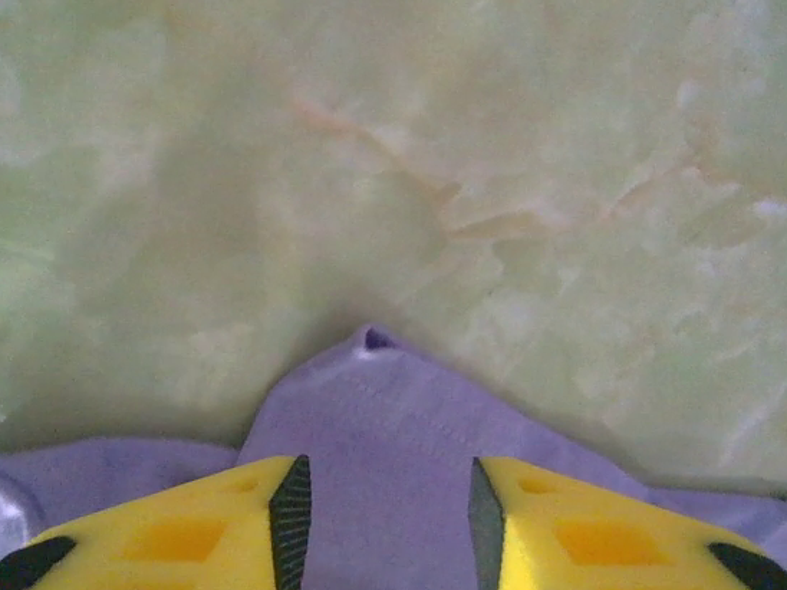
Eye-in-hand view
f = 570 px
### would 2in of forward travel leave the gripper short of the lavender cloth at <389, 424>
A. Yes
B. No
B

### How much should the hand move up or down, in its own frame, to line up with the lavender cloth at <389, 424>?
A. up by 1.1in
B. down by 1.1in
B

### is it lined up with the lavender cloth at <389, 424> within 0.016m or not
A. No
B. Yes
A

